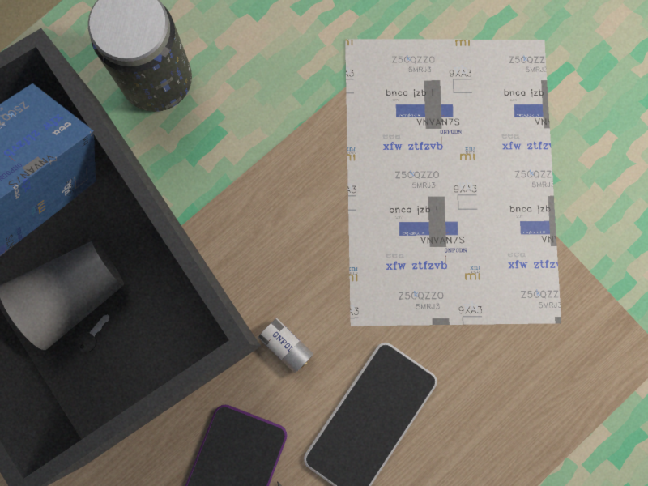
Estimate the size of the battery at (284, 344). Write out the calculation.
Actual size ≈ 5.0 cm
Opposite edges: (266, 327), (305, 364)
Apparent size = sqrt((305 - 266)^2 + (364 - 327)^2) = 54 px
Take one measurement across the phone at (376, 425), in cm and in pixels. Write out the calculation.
Actual size ≈ 6.7 cm
Opposite edges: (341, 401), (399, 440)
Apparent size = sqrt((399 - 341)^2 + (440 - 401)^2) = 70 px
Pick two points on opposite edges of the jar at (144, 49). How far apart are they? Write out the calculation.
Actual size ≈ 7.0 cm
Opposite edges: (103, 65), (179, 37)
Apparent size = sqrt((179 - 103)^2 + (65 - 37)^2) = 81 px
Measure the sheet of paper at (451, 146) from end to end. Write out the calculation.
Actual size ≈ 29.6 cm
Opposite edges: (450, 39), (455, 324)
Apparent size = sqrt((455 - 450)^2 + (324 - 39)^2) = 285 px
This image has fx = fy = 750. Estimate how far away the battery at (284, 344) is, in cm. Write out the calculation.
Depth = focal length * actual size / apparent size = 750 * 5.0 / 54 = 69.4 cm
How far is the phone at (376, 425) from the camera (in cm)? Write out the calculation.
Depth = focal length * actual size / apparent size = 750 * 6.7 / 70 = 71.8 cm
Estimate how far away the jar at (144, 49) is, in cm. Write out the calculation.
Depth = focal length * actual size / apparent size = 750 * 7.0 / 81 = 64.8 cm
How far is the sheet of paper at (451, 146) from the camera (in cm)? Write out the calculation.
Depth = focal length * actual size / apparent size = 750 * 29.6 / 285 = 77.9 cm
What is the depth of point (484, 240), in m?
0.750
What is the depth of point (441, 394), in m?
0.727
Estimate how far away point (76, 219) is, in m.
0.736
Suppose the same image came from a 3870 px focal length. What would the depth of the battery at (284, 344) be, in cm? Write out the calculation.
Depth = focal length * actual size / apparent size = 3870 * 5.0 / 54 = 358.3 cm
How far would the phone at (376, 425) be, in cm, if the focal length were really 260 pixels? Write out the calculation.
Depth = focal length * actual size / apparent size = 260 * 6.7 / 70 = 24.9 cm
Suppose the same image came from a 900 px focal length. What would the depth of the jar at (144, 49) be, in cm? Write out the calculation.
Depth = focal length * actual size / apparent size = 900 * 7.0 / 81 = 77.8 cm
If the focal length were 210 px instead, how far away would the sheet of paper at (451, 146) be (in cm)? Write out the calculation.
Depth = focal length * actual size / apparent size = 210 * 29.6 / 285 = 21.8 cm
